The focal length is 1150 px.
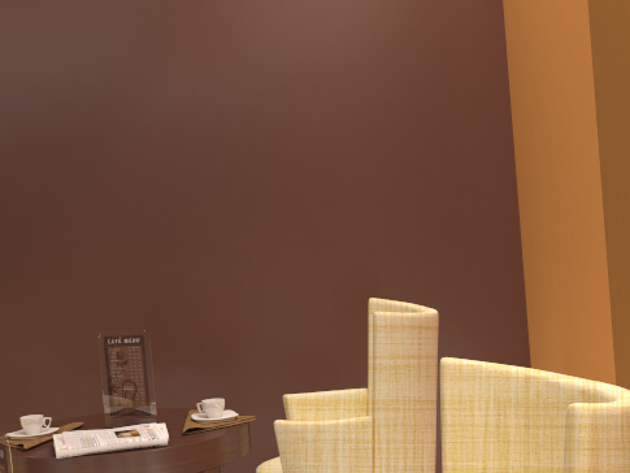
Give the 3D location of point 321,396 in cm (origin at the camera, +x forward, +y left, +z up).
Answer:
(440, -2, -61)

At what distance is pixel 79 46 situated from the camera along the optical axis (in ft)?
17.2

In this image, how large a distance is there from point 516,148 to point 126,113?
176 centimetres

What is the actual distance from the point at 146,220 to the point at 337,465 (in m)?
1.92

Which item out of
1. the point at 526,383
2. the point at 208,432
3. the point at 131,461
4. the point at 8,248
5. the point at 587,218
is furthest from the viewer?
the point at 8,248

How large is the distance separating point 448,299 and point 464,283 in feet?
0.33

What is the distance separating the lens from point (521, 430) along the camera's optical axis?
2.29 meters

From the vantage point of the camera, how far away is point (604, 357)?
3.95 metres

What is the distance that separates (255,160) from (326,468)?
1925 millimetres

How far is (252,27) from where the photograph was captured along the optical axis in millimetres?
5299

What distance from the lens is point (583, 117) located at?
398 centimetres

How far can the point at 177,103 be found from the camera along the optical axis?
208 inches

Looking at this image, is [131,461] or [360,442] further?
[360,442]

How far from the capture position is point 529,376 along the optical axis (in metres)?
2.29

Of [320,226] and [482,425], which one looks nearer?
[482,425]

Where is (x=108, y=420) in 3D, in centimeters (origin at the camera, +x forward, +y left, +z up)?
(391, 71, -63)

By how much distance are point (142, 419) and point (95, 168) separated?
1.73 meters

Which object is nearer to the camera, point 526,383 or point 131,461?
point 526,383

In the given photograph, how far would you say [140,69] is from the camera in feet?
17.3

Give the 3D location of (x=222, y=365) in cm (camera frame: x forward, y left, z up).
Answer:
(530, 43, -60)

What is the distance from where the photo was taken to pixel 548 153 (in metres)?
4.59

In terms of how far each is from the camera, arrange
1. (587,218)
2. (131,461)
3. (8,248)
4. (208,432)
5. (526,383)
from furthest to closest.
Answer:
(8,248)
(587,218)
(208,432)
(131,461)
(526,383)

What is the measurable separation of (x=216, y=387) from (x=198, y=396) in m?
0.09
